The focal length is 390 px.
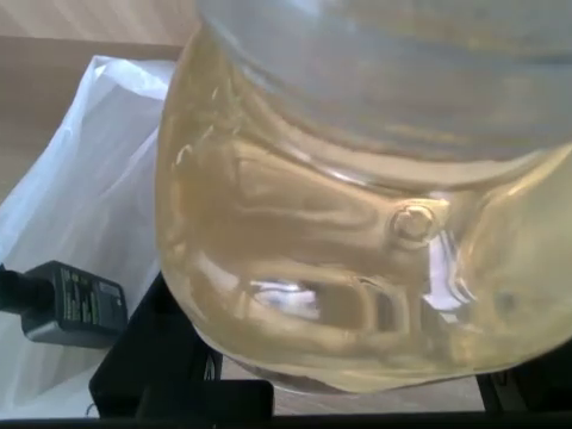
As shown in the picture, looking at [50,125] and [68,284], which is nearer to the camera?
[68,284]

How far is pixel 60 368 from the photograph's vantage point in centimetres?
41.6

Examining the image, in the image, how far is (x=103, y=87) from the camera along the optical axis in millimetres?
370

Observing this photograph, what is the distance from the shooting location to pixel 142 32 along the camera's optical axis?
1.978 feet

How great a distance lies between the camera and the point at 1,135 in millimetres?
600

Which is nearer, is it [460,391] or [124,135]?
[460,391]

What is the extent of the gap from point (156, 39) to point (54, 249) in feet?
1.187

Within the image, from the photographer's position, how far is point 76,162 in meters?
0.383

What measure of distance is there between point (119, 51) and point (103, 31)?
4.3cm

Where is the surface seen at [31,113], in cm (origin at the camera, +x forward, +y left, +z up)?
(61.0, 39.1, 15.5)

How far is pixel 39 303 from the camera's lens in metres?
0.331

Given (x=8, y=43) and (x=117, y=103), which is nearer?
(x=117, y=103)

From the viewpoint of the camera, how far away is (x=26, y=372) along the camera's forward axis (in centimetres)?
40.6

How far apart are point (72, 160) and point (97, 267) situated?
141 millimetres

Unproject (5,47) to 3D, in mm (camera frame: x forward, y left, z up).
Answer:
(705, 498, 298)

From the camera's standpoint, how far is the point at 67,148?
1.178 ft

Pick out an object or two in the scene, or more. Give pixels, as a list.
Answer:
- bottle (397, 238)
